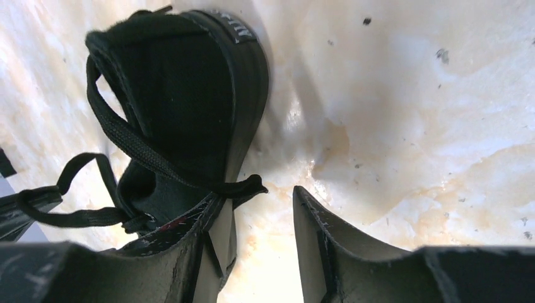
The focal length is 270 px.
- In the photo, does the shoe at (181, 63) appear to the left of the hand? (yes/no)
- yes
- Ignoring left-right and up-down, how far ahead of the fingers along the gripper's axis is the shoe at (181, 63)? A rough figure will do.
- approximately 2 cm
